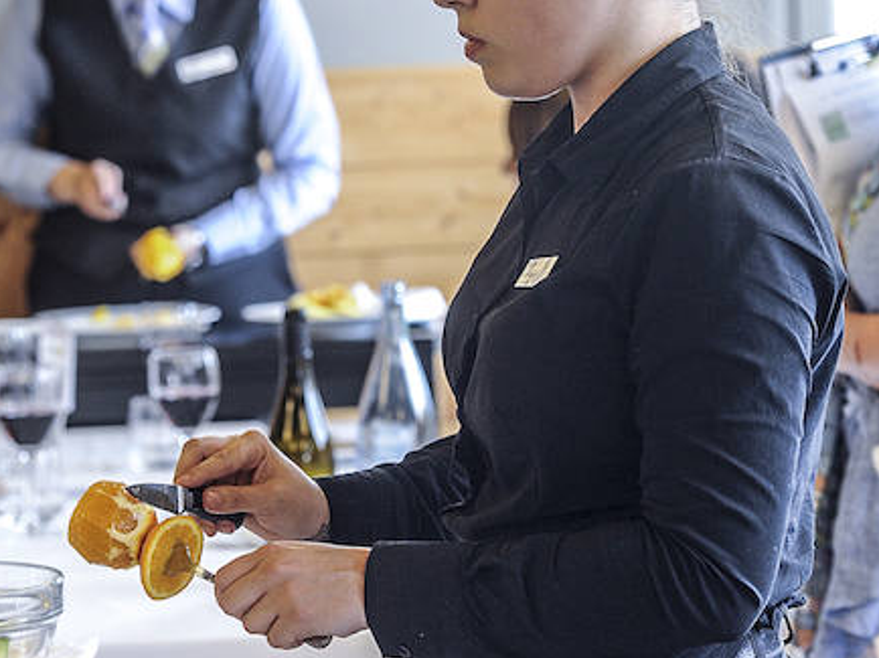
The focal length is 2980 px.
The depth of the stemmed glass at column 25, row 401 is 124.8 in.
